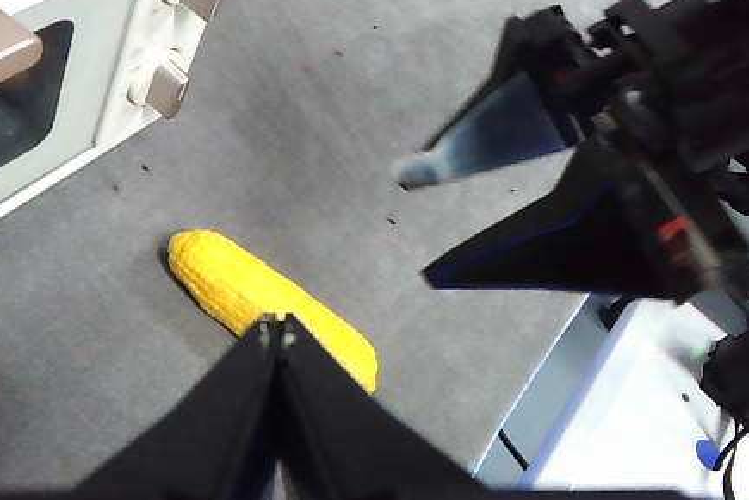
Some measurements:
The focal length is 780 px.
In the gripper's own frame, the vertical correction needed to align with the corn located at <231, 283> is 12.5 cm down.
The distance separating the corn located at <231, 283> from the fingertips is 29.4 cm.
